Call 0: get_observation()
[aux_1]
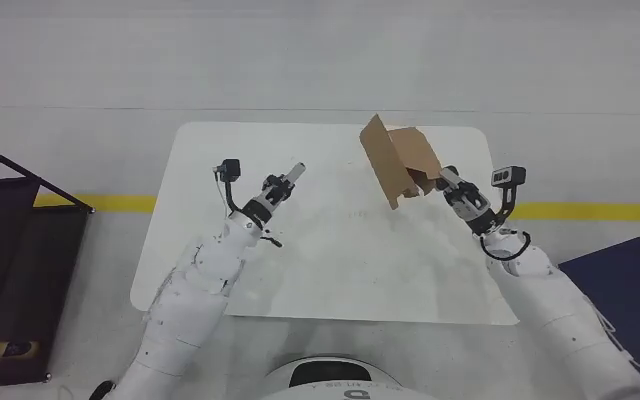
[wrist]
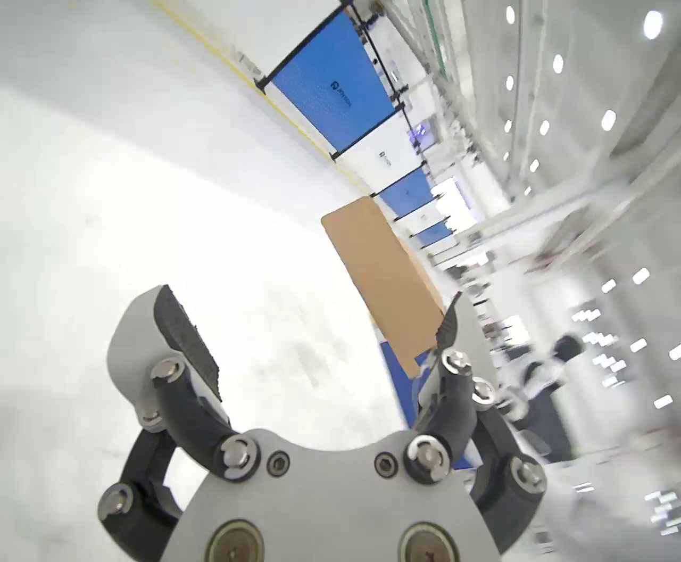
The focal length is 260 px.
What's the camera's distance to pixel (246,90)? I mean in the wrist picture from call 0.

234 cm

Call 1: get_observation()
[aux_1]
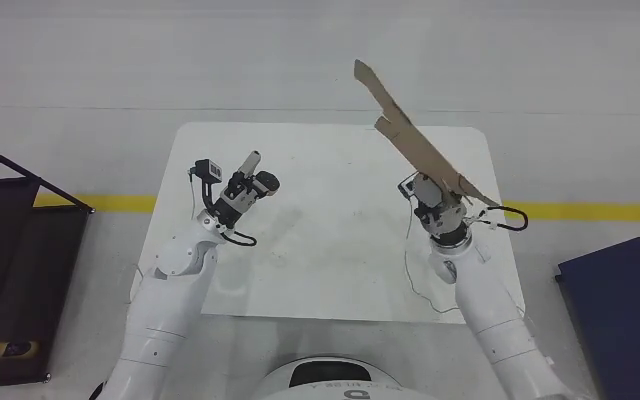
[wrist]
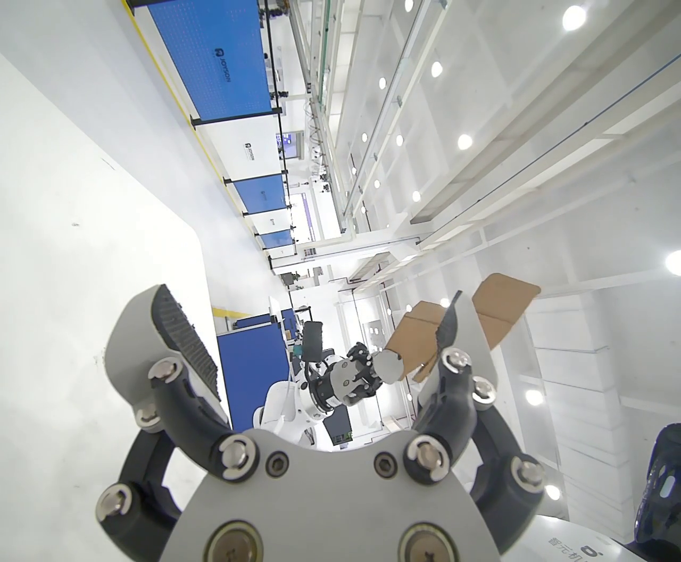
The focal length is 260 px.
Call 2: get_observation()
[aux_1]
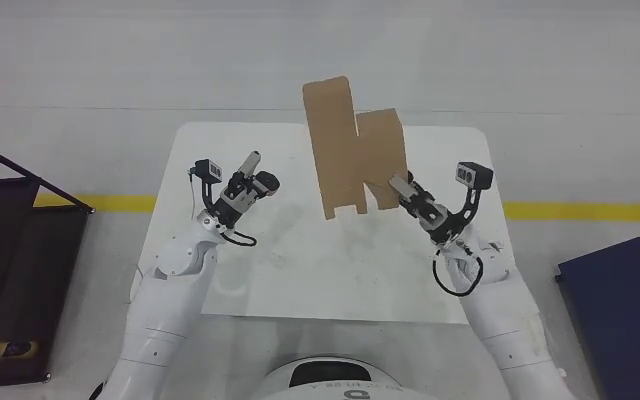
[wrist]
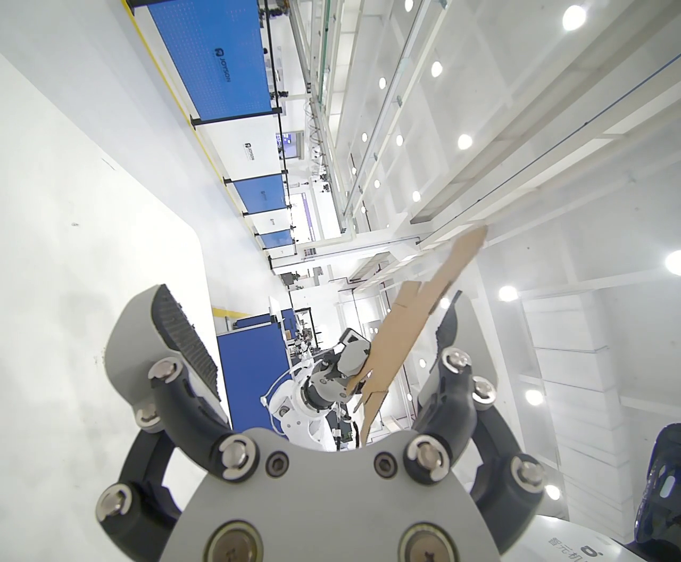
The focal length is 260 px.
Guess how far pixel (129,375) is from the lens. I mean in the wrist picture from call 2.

8 cm

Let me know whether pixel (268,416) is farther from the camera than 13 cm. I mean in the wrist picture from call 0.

Yes

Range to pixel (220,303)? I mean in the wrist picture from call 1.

289 cm

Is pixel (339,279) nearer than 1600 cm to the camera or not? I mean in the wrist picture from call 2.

Yes

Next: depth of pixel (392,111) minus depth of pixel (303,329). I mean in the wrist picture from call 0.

265 cm

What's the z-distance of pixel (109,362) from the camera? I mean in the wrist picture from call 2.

8 cm

